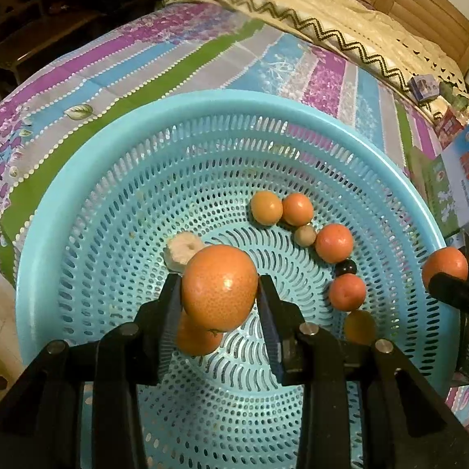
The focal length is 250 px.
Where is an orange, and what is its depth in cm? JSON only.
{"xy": [220, 287], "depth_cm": 10.3}
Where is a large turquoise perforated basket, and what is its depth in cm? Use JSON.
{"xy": [67, 240], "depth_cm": 12.8}
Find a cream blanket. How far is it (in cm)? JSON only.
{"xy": [305, 13], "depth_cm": 54.1}
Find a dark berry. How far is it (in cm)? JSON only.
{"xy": [346, 269], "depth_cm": 25.2}
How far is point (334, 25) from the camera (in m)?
0.544
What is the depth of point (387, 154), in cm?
39.5
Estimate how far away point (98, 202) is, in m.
0.157
